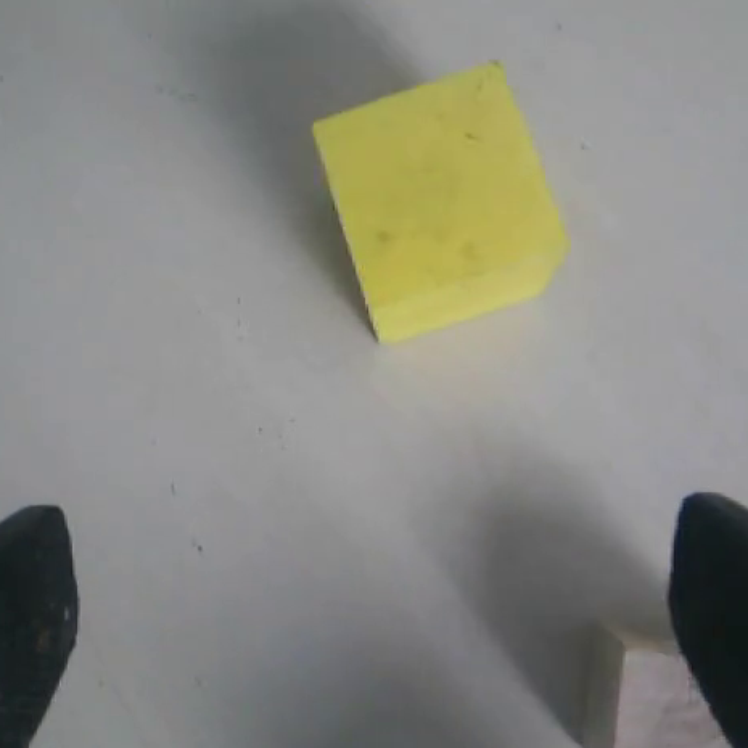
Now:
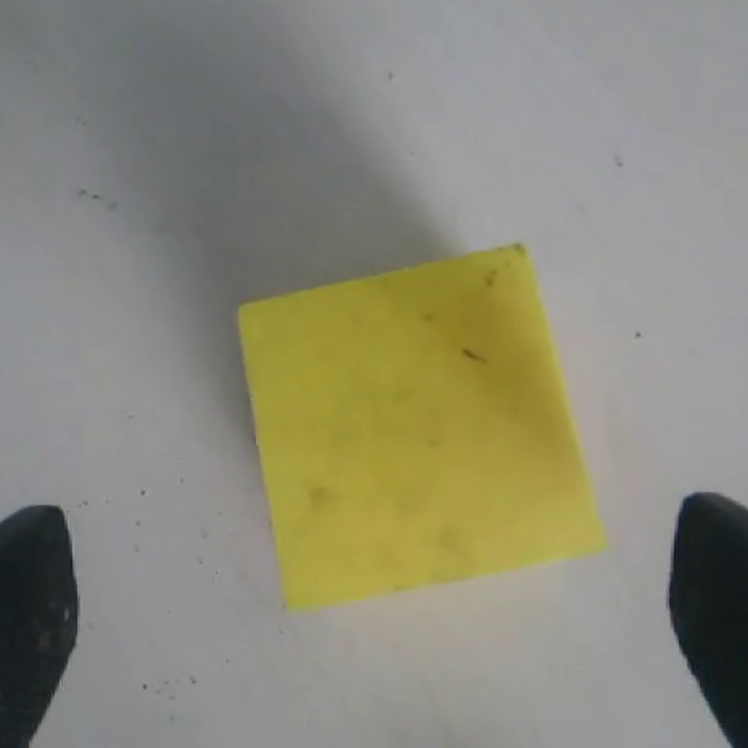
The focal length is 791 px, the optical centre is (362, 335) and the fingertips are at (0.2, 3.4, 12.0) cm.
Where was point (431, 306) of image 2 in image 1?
[441, 108]
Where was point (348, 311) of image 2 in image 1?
[386, 117]
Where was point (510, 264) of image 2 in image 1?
[491, 74]
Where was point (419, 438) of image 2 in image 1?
[443, 193]
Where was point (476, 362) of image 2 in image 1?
[474, 141]
